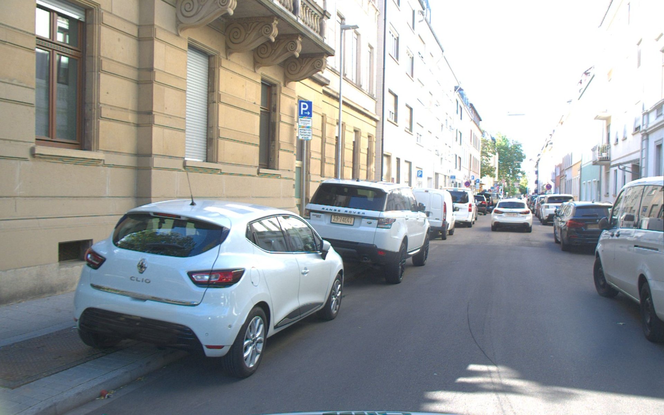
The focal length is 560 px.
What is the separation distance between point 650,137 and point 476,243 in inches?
454

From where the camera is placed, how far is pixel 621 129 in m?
31.7

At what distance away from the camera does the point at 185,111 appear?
33.0 ft

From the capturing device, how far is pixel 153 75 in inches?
361

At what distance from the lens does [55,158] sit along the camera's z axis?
7.63 metres

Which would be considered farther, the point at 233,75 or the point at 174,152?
the point at 233,75

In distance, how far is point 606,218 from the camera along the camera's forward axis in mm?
9019

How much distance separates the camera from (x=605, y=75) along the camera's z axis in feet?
126

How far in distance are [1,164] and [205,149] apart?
452 cm

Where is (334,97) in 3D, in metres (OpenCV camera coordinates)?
(-0.09, -3.70, 20.28)

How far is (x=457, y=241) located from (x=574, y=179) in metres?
42.7

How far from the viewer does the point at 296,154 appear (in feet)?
52.1

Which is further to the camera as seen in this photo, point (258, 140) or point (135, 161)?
point (258, 140)

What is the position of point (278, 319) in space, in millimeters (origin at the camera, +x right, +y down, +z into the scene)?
(-581, 1083, 5500)

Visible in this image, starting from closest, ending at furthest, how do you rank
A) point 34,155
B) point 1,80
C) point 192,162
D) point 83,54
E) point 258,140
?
1. point 1,80
2. point 34,155
3. point 83,54
4. point 192,162
5. point 258,140

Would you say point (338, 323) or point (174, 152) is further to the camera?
point (174, 152)

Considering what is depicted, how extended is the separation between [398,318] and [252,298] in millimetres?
3132

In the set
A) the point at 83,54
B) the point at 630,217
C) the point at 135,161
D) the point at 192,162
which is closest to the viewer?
the point at 630,217

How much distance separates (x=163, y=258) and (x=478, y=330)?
154 inches

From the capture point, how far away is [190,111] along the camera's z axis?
1060cm

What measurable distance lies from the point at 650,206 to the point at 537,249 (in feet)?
35.1

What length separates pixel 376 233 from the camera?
989 centimetres

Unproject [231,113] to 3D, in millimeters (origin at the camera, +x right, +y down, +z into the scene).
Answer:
(-2200, -1809, 11653)
